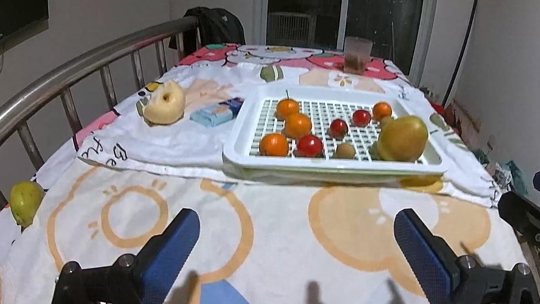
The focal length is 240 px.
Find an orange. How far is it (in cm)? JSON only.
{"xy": [275, 145], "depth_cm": 28.7}
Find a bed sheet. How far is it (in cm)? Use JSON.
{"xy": [298, 280], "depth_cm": 19.0}
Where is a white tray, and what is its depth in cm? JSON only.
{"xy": [322, 104], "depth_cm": 46.6}
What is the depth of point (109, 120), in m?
0.380
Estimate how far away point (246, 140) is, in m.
0.339
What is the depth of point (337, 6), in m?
1.882
